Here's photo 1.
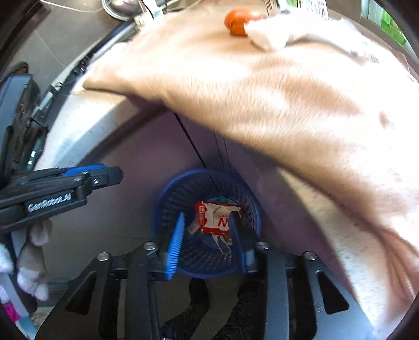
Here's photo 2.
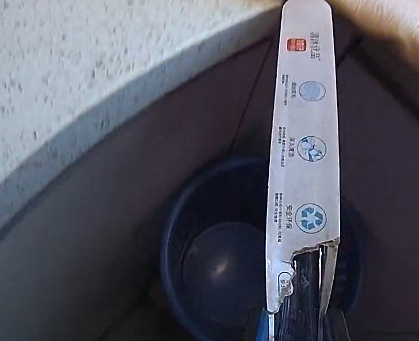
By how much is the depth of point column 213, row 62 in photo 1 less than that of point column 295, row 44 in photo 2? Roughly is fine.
4 centimeters

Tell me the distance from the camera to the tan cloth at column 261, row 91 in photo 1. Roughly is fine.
Approx. 9 centimeters

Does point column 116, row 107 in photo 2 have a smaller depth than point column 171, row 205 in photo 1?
Yes

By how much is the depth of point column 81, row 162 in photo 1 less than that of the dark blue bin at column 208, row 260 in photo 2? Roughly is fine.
38 centimeters

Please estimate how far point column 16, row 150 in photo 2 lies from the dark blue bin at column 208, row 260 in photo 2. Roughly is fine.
Approx. 46 centimeters

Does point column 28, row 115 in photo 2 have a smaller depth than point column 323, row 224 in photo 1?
No

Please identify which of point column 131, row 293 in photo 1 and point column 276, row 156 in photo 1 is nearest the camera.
Point column 131, row 293 in photo 1

